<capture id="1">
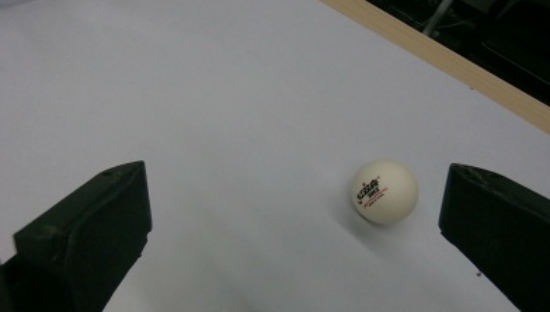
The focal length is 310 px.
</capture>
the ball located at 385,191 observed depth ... 6.9 inches
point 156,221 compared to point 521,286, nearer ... Point 521,286
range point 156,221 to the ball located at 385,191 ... 5.2 inches
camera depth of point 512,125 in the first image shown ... 11.0 inches
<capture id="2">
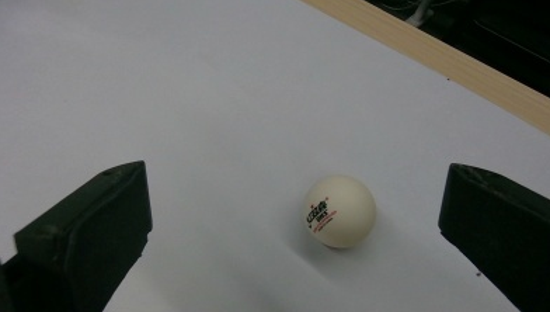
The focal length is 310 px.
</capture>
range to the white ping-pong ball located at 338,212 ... 6.0 inches
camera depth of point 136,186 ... 3.1 inches
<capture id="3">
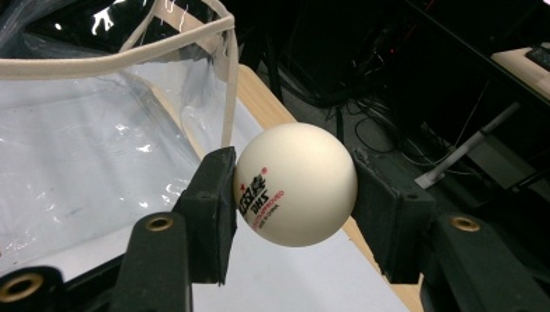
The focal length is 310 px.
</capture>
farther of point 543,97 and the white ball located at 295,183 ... Point 543,97
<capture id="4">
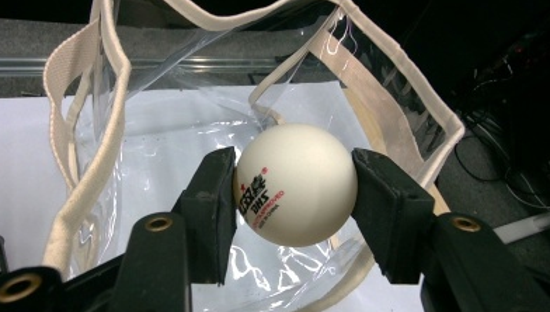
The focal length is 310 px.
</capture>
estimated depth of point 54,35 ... 43.9 inches
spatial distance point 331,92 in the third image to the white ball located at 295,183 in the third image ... 66.4 inches
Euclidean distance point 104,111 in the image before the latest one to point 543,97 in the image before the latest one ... 40.3 inches
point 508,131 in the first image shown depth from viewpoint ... 10.8 inches
